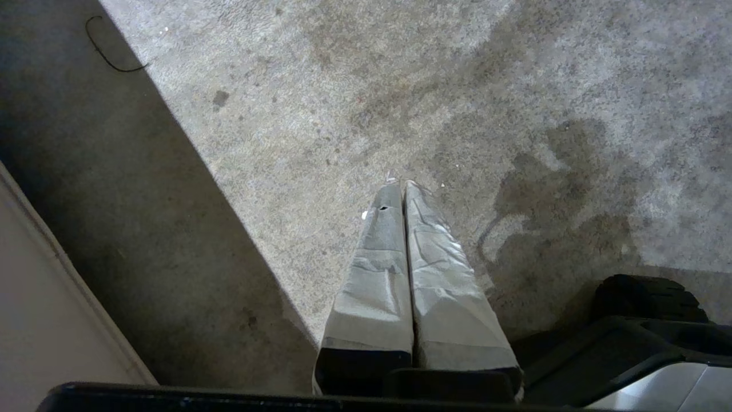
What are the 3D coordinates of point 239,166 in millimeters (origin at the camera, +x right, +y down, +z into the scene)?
(-179, -61, 521)

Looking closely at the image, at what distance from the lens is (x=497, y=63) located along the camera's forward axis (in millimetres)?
482

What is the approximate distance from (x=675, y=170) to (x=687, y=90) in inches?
4.02

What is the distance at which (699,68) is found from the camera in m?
0.47

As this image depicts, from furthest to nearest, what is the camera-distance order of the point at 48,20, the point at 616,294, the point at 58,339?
1. the point at 48,20
2. the point at 616,294
3. the point at 58,339

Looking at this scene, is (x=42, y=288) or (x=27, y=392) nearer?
(x=27, y=392)

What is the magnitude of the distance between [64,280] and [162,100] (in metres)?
0.26

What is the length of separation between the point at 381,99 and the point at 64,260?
1.382ft

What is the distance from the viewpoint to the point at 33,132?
53.1 centimetres

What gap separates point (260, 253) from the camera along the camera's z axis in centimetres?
54.0

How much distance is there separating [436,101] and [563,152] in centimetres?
18.3

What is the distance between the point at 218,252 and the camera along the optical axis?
1.783 feet

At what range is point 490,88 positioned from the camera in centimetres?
48.7

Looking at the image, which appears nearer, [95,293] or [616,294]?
[616,294]

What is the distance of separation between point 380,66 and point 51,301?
1.518ft

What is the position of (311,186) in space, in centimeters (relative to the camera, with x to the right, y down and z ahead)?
(-7.7, -3.2, 52.0)

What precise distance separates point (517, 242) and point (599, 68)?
0.814 feet

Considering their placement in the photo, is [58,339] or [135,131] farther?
[135,131]

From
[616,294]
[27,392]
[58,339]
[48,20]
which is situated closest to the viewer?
[27,392]

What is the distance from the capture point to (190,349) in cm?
57.1

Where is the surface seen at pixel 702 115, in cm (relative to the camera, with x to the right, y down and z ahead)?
(43.7, -12.3, 47.9)

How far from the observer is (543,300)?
1.743ft

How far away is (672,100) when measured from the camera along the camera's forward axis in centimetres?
47.8
